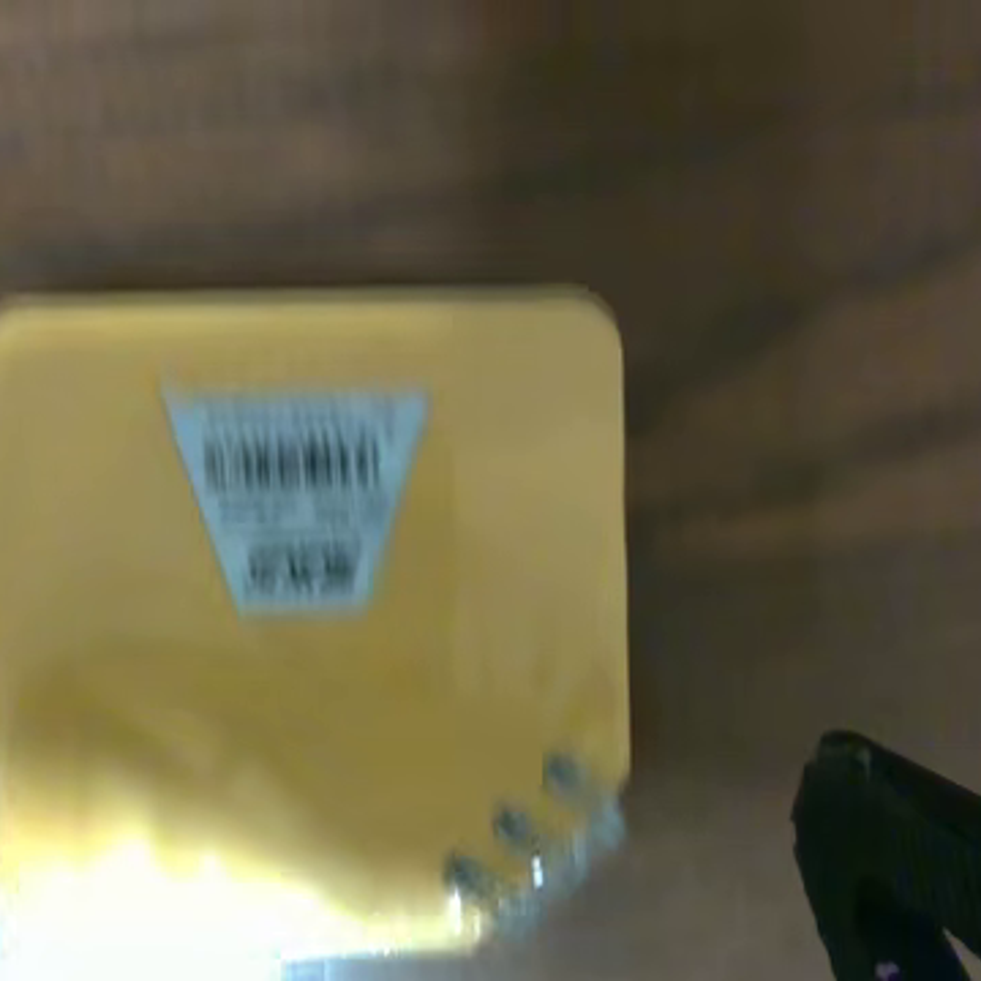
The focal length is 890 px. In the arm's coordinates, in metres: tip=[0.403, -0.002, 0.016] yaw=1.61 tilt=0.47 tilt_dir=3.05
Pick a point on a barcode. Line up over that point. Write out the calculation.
Barcode: at (254, 461)
Where the gripper would land: (352, 782)
Gap right in the picture ≈ -0.013 m
Gap up in the picture ≈ 0.038 m
Picture right, in the arm's axes = (cos(yaw), sin(yaw)) = (cos(1.61), sin(1.61)) = (-0.039, 0.999)
Picture up, in the arm's axes = (-sin(yaw), cos(yaw)) = (-0.999, -0.039)
Move = gap right * picture right + gap up * picture up = -0.013 * (-0.039, 0.999) + 0.038 * (-0.999, -0.039) = (-0.037, -0.014) m
Target = tip + move = (0.403, -0.002) + (-0.037, -0.014) = (0.366, -0.016) m
Distance to move = sqrt((-0.037)^2 + (-0.014)^2) = 0.040 m
Lined up already (within 0.02 m)? 0.040 >= 0.02, so no
